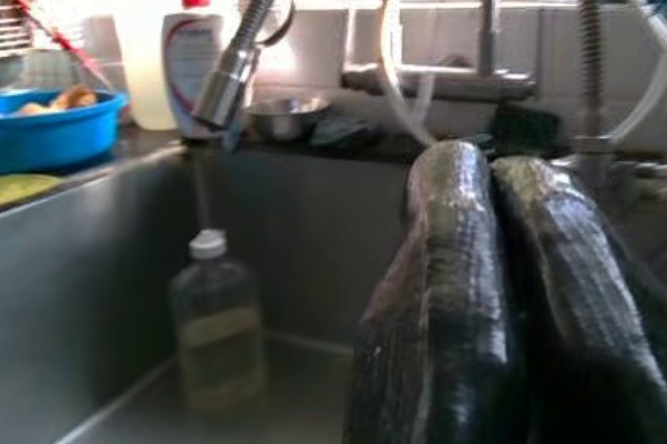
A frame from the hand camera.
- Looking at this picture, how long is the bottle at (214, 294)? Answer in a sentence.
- I'd guess 6.6 inches.
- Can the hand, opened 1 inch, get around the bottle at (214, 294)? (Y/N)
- N.
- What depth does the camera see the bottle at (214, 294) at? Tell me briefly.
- About 21.7 inches from the camera.
